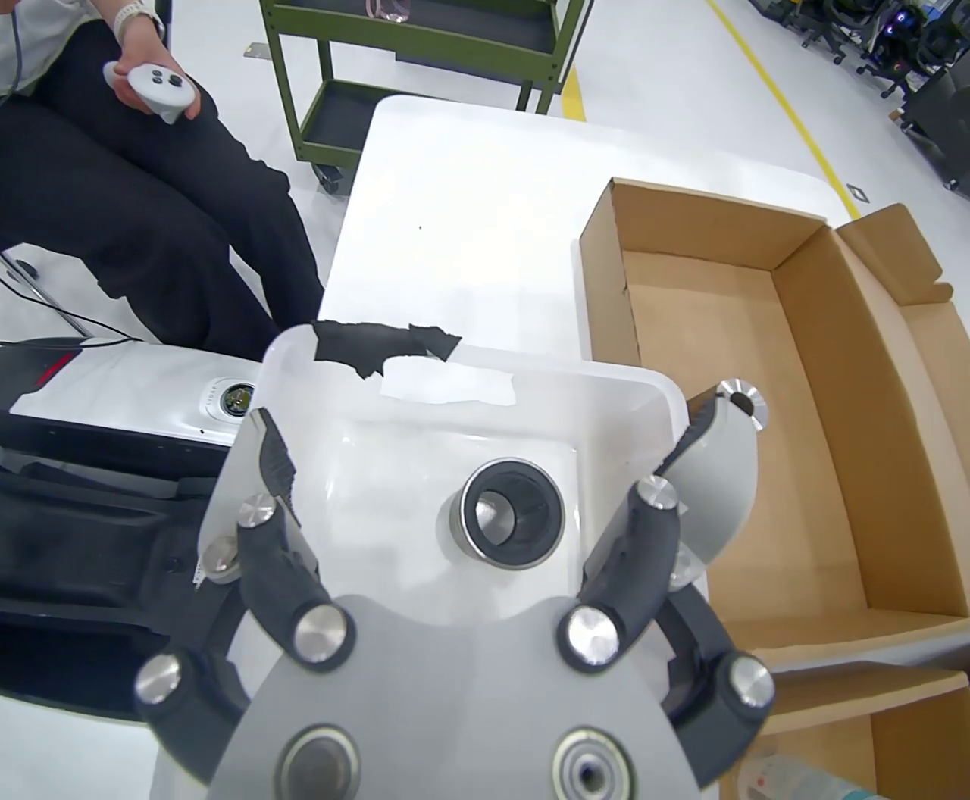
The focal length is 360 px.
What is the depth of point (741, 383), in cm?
23.1
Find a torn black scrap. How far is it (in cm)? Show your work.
Location: (361, 345)
Edge pixels: (317, 347), (449, 355)
Span in the image = √((449 - 317)² + (355 - 347)²) = 132 px
Actual span ≈ 6.3 cm
Distance = focal length × actual span / span in the image = 360 × 6.3 / 132 = 17.2 cm
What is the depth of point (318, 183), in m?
1.117
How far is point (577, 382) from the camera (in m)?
0.182
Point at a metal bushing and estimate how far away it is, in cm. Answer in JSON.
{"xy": [517, 515], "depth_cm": 19.3}
